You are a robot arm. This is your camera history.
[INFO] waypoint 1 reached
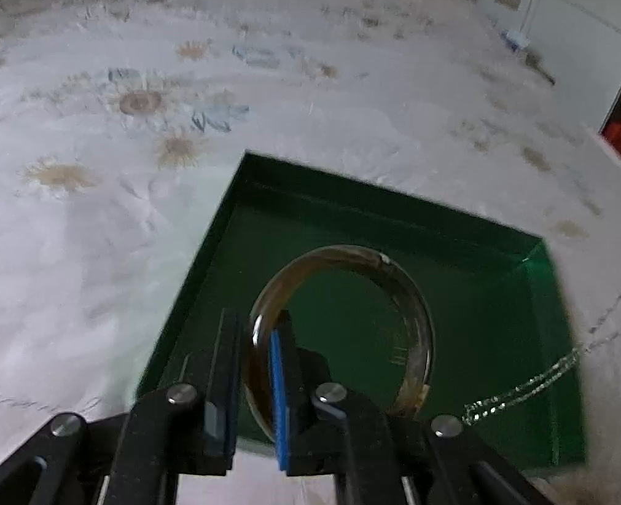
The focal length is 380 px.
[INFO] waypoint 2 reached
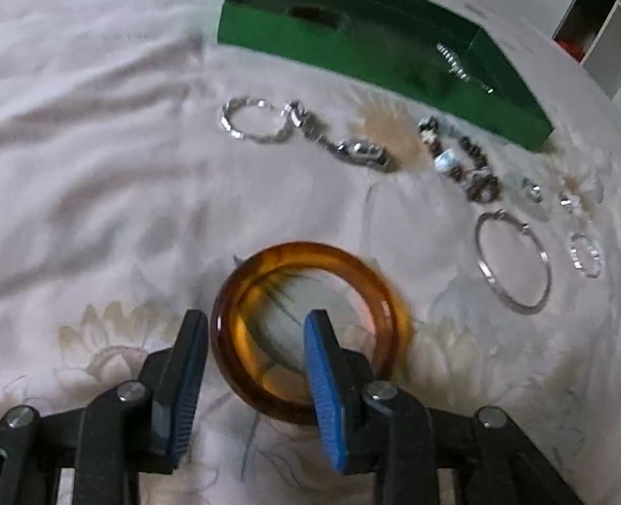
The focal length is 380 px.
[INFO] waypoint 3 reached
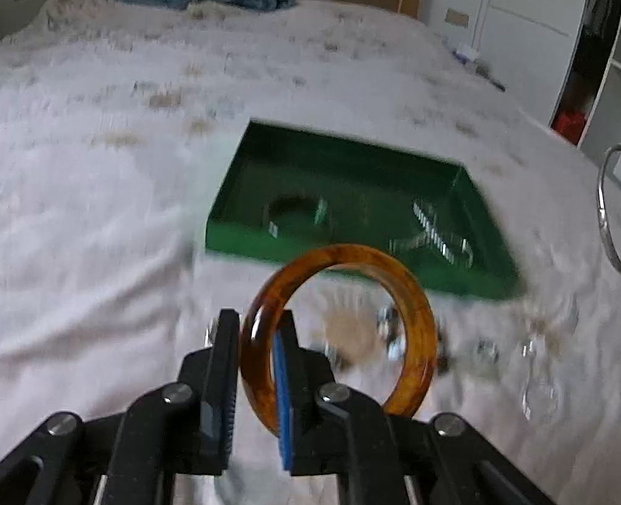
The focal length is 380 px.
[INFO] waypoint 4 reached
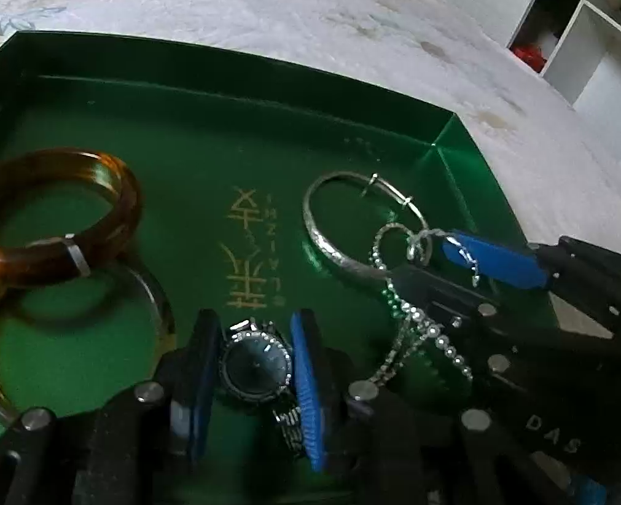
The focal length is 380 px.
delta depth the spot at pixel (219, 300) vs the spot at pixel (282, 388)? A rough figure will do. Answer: 26mm
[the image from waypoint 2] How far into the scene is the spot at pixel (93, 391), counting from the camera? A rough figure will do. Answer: 110mm
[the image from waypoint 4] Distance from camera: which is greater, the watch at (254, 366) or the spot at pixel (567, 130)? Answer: the spot at pixel (567, 130)
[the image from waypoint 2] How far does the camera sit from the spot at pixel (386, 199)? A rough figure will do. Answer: 199mm
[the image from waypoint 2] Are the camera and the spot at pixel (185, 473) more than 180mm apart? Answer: no
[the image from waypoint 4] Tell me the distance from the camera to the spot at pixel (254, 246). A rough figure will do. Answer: 158mm
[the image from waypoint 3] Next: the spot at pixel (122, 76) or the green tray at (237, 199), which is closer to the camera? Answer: the green tray at (237, 199)
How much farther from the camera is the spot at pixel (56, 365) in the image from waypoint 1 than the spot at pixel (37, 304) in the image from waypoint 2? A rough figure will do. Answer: 69mm
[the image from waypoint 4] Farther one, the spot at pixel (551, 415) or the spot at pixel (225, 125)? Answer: the spot at pixel (225, 125)
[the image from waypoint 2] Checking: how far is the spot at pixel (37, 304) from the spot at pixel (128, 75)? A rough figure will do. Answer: 147mm
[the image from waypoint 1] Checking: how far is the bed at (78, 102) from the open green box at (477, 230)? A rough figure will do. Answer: 463mm
